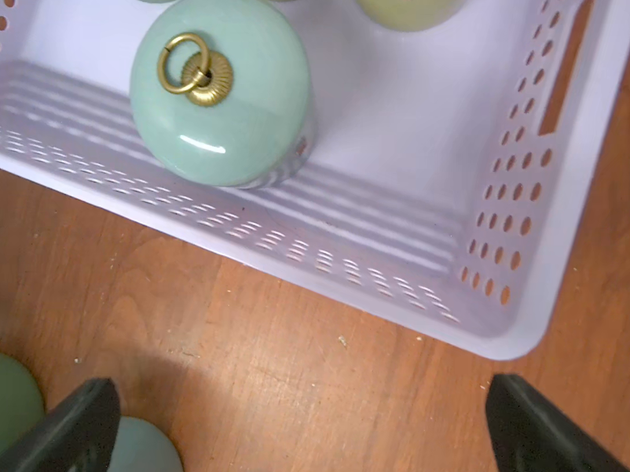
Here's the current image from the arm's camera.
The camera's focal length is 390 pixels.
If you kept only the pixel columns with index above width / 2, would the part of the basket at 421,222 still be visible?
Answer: yes
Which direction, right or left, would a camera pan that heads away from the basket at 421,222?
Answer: left
